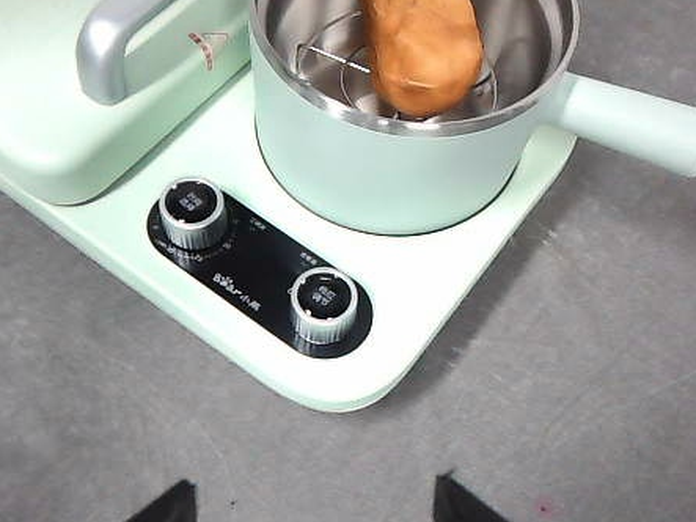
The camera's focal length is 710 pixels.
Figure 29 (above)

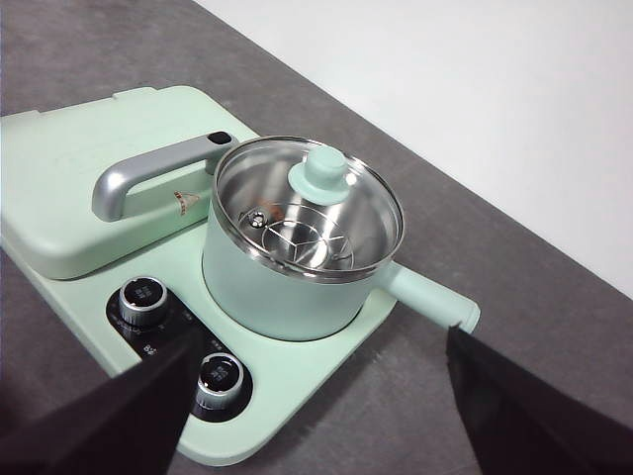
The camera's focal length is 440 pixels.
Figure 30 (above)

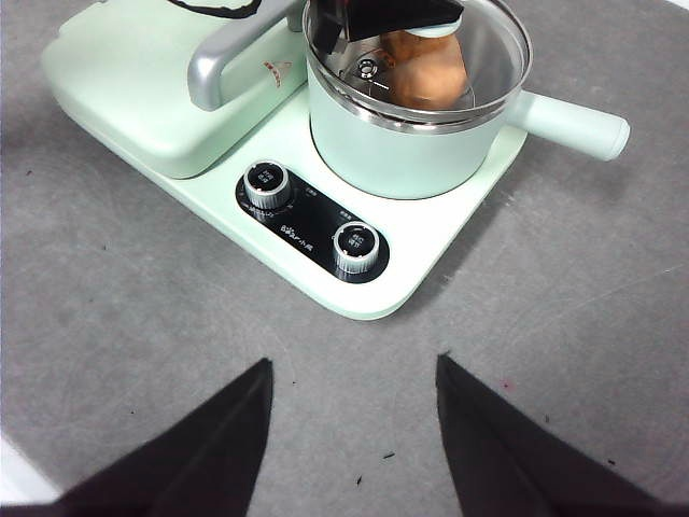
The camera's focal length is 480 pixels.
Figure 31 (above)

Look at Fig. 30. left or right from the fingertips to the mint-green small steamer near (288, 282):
left
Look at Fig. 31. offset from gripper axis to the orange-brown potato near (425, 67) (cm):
5 right, then 7 up
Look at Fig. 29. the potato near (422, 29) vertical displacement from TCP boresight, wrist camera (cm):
8 up
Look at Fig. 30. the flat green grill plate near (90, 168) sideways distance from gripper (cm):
20 left
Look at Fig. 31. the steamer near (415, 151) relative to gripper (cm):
4 right, then 2 up, then 22 forward
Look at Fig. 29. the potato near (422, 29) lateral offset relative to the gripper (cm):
5 right
